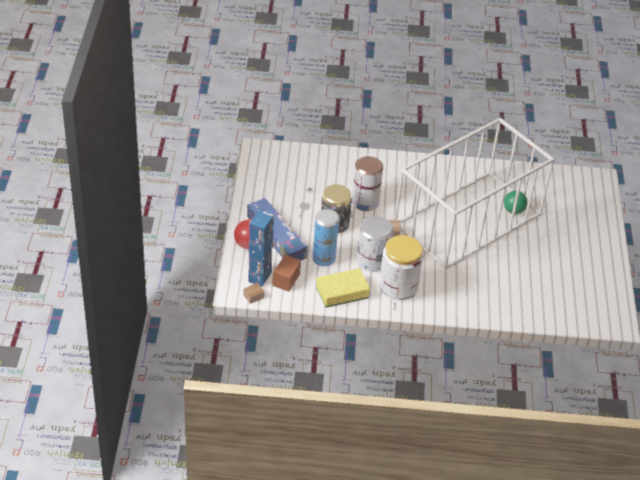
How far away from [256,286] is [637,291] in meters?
1.488

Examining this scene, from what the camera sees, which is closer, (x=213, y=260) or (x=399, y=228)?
(x=399, y=228)

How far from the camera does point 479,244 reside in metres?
2.986

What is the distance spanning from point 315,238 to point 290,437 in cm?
51.0

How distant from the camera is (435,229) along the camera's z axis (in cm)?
304.5

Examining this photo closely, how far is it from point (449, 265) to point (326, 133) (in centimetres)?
144.8

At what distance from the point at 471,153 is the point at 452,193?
1188mm

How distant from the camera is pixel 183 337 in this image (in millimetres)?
3665

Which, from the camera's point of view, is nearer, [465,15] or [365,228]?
[365,228]

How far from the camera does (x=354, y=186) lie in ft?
9.975

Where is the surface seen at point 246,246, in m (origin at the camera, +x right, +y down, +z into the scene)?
(-0.164, 0.014, 2.933)

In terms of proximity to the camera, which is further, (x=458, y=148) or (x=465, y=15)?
(x=465, y=15)

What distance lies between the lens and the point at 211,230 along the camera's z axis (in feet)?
13.022

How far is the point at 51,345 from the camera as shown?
3.619 metres

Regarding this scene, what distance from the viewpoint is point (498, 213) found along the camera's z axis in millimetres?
2963

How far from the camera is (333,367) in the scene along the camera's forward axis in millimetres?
3618

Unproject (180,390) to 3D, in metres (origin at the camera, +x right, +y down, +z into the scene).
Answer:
(-0.374, 0.404, 3.533)

